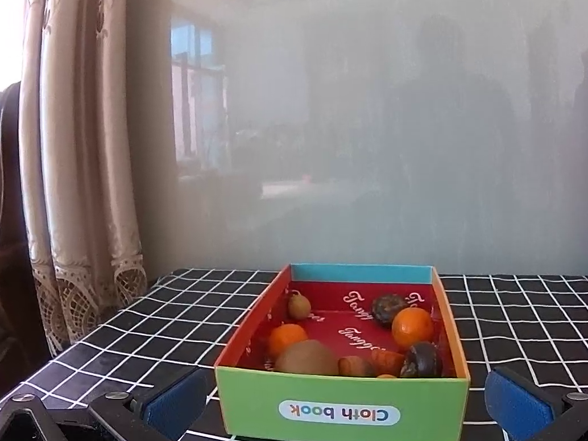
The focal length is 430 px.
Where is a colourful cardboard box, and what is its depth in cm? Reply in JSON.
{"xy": [361, 412], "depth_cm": 25.8}
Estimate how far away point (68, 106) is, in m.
0.537
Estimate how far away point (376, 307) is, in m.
0.446
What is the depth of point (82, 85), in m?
0.560
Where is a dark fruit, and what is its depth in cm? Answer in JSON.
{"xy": [421, 361], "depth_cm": 30.7}
